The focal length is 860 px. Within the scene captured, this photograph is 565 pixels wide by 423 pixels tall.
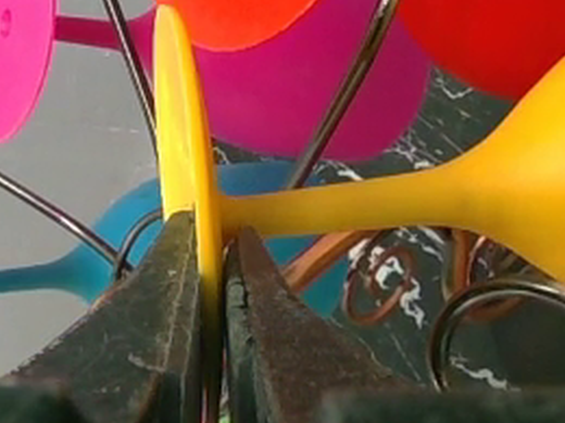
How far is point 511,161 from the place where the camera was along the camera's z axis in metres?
0.152

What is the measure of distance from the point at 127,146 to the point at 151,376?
0.625 meters

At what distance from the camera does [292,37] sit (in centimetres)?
29.6

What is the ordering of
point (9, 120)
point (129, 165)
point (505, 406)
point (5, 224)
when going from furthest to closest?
point (129, 165), point (5, 224), point (9, 120), point (505, 406)

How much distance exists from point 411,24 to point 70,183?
484 millimetres

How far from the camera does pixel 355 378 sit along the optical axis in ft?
0.269

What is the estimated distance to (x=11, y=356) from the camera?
0.735 metres

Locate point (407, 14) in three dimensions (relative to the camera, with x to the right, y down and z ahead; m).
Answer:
(0.035, -0.055, 0.237)

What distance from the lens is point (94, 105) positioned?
2.134ft

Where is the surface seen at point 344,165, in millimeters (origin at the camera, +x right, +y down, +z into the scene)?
(42, -32, 594)

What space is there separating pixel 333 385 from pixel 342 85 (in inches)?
4.05

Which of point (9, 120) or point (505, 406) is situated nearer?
point (505, 406)

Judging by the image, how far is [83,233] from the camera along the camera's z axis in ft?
0.826

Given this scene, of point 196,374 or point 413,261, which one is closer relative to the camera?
point 196,374

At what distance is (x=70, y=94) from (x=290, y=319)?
0.568m

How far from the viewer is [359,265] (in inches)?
22.31

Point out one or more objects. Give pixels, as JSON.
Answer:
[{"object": "wine glass rack", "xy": [505, 304]}]

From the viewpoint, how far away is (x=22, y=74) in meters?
0.243
